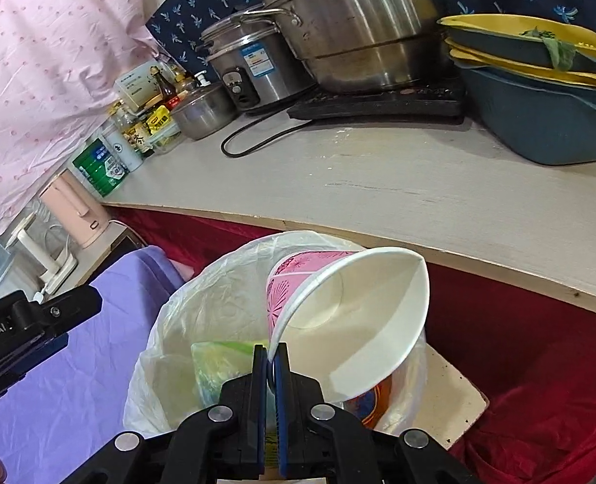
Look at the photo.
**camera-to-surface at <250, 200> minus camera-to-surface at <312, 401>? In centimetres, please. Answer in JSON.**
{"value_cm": 28.9}

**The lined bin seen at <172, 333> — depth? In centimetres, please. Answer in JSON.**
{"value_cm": 27.5}

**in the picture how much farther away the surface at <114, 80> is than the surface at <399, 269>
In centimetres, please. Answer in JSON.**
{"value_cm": 76.3}

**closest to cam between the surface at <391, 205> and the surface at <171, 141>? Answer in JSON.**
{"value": "surface at <391, 205>"}

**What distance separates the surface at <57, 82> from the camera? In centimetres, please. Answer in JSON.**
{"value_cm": 70.2}

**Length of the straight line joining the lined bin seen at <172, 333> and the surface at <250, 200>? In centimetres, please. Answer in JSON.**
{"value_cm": 18.7}

